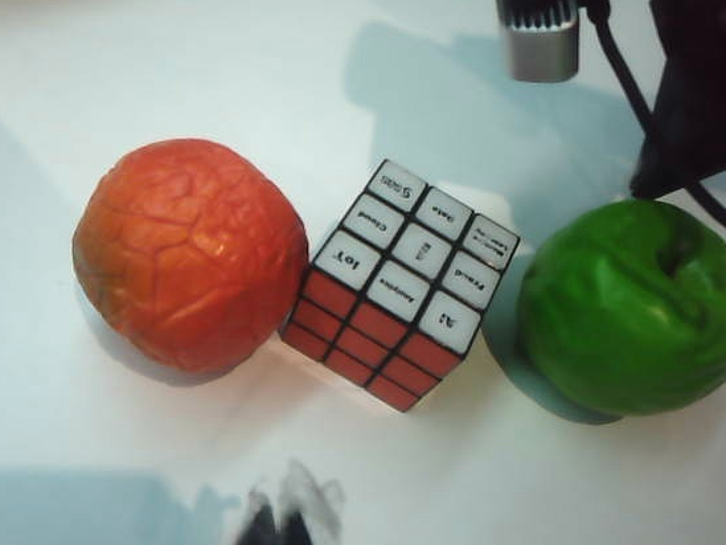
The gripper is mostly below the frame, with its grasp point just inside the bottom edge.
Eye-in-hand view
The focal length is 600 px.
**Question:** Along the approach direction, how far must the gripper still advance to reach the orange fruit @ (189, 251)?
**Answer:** 9 cm.

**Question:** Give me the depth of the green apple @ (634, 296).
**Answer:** 19 cm.

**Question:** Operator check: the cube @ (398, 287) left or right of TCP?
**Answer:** Right.

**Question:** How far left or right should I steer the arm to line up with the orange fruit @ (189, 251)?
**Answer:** Left: 3 cm.

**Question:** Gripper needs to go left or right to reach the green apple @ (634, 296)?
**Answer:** Right.

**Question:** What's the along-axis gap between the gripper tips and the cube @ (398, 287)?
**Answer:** 10 cm.

